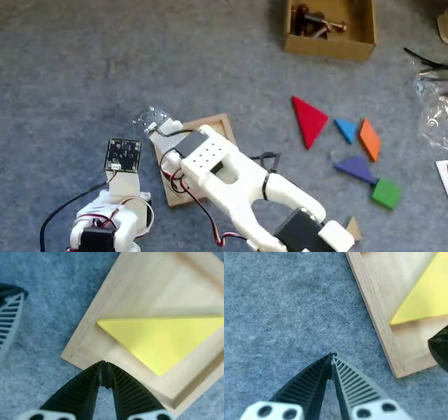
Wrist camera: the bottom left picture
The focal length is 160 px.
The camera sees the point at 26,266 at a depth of 4.5 inches.
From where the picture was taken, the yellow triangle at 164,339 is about 4.9 inches away.
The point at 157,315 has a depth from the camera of 4.9 inches.
